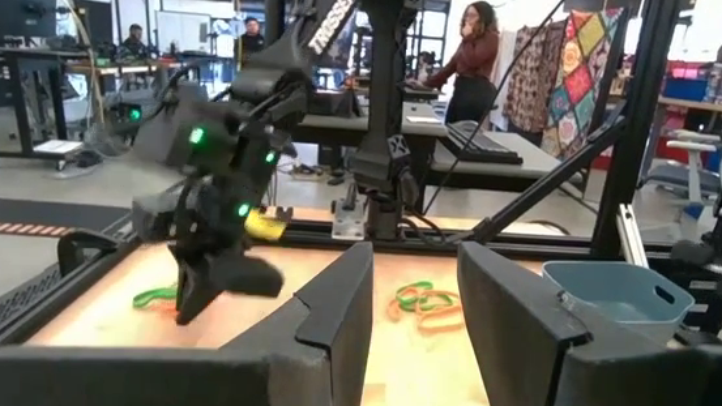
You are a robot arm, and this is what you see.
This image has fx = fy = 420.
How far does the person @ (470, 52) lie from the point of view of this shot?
106.2 inches from the camera.
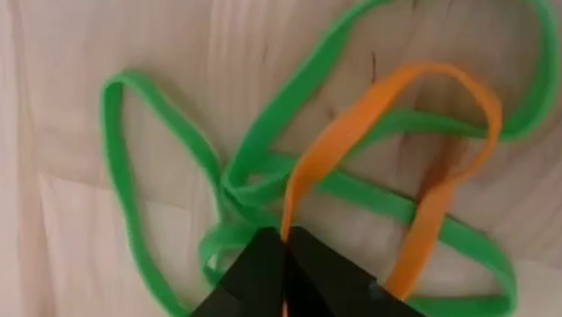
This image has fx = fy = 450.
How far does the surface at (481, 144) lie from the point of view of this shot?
3.9 inches from the camera.
